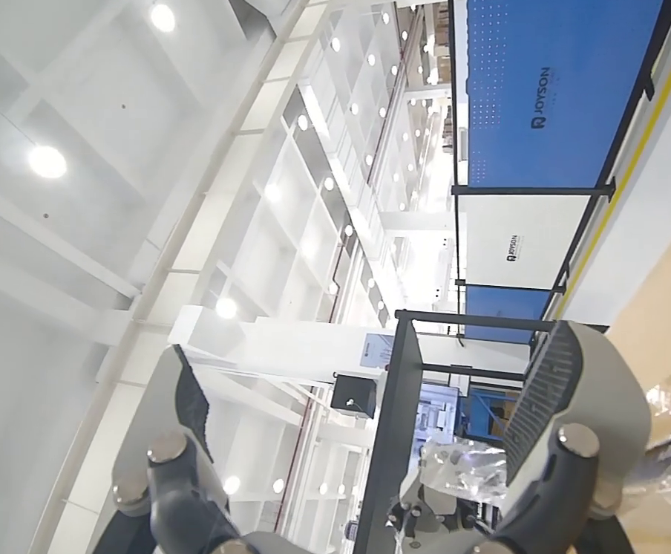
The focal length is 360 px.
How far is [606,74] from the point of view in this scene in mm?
1833

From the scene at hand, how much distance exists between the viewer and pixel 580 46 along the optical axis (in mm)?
1781

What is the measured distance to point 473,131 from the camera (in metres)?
2.33

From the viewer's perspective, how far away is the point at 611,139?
208.7 centimetres

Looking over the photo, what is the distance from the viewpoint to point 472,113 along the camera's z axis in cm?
223.6

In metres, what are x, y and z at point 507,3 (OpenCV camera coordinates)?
(0.827, -1.341, 1.750)

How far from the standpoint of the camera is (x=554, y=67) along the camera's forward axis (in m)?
1.89

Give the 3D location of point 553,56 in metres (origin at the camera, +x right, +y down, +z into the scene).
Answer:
(1.141, -1.170, 1.862)

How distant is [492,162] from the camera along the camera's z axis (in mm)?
2465

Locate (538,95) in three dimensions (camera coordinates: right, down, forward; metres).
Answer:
(1.154, -1.042, 2.034)

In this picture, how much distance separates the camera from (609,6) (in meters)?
1.61

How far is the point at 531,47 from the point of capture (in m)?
1.86

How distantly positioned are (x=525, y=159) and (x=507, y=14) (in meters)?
0.90
